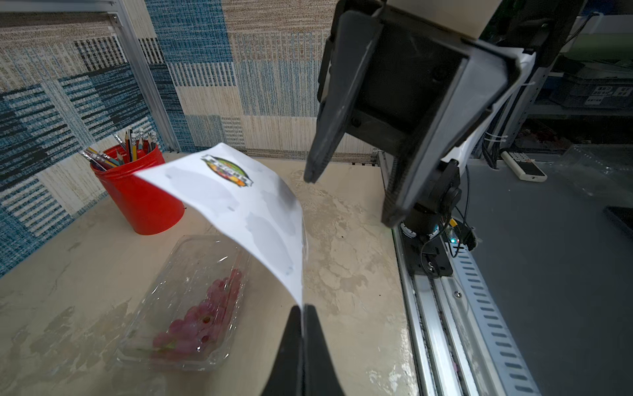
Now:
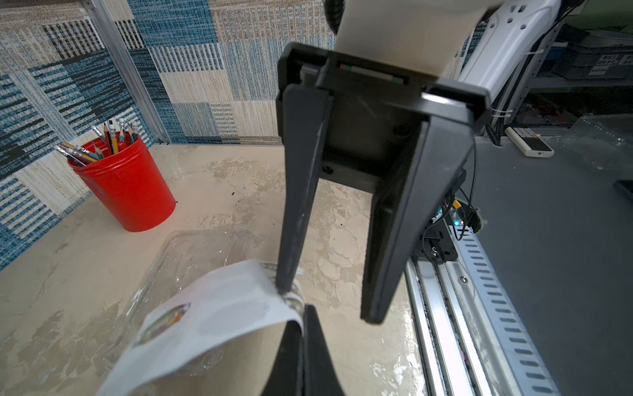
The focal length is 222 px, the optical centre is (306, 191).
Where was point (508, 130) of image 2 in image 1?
[504, 154]
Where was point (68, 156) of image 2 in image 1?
[91, 161]
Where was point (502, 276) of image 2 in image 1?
[494, 293]
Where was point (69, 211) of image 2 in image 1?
[82, 212]
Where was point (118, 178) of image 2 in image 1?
[135, 183]
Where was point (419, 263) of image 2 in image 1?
[416, 277]
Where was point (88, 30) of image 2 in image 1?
[114, 45]
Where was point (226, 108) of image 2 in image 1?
[236, 121]
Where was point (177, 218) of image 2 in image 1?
[185, 223]
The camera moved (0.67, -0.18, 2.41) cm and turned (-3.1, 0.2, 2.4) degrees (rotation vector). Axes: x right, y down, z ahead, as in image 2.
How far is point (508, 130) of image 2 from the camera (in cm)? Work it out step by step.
Match in image 1: (504, 154)
Lens distortion: small
Corrected for the turn = (504, 154) rotated by (3.1, -0.2, -2.4) degrees = (503, 133)
Disparity in x = 503 − 508 = -5 px, too small to triangulate
Depth by eye ≈ 60.4 cm
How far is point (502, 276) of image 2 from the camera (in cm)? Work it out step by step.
Match in image 1: (494, 293)
Lens distortion: small, but non-square pixels can throw off triangulation
Depth by eye ≈ 33.0 cm
